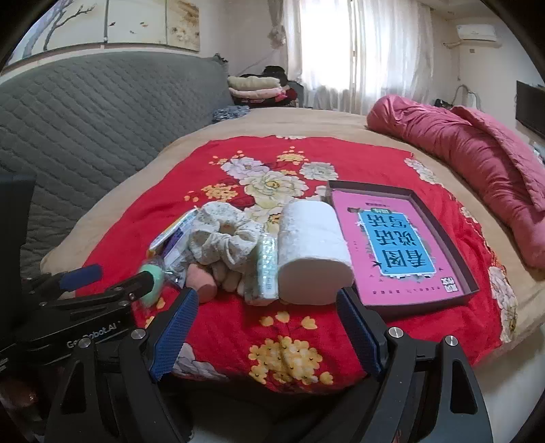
### How far does the spot at [249, 257] lie from the point of view of this shot, in mm? A rough figure will do. Digits only.
238

### Estimate, in the real 3D scene, the distance from the spot at [349, 173] to the spot at [249, 257]. [mm] A rough figure will do. Digits only.
443

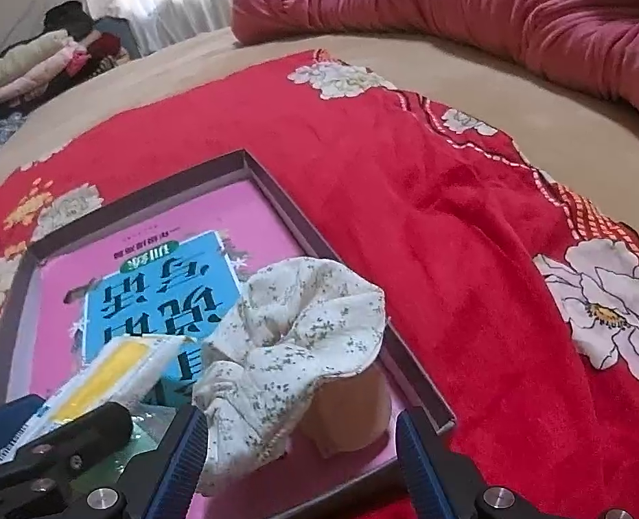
### How far does the spot at [331, 209] lie from the point of view of this shot, in mm? A rough figure will do. Digits only.
300

### Estimate, in the real 3D scene, the distance from the spot at [191, 27] to the spot at [12, 408]. [mm] A rough figure will do. Digits only.
2872

